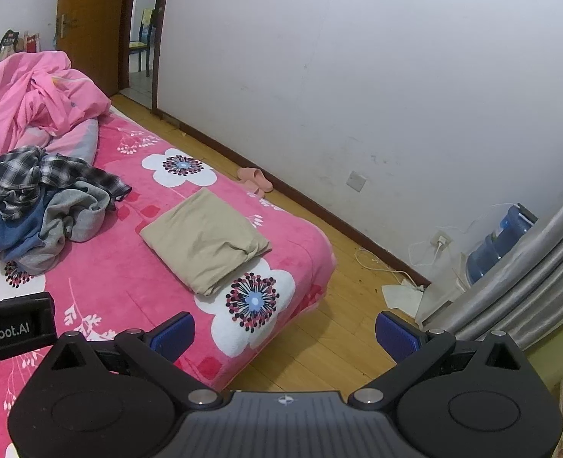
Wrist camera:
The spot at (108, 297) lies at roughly 508 millimeters from the camera.
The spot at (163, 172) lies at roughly 811 millimeters from the camera.
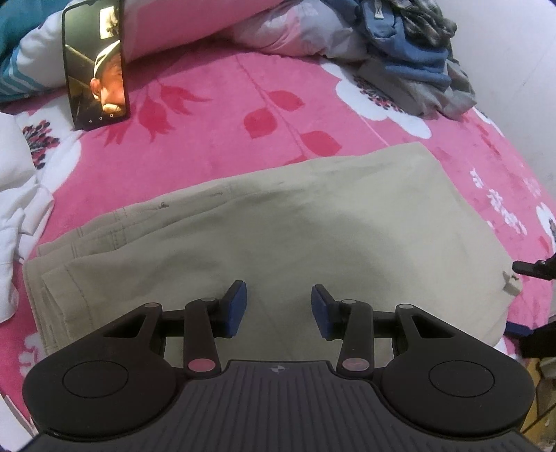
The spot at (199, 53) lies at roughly 327 millimeters from the camera.
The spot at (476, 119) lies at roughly 538 millimeters from the camera.
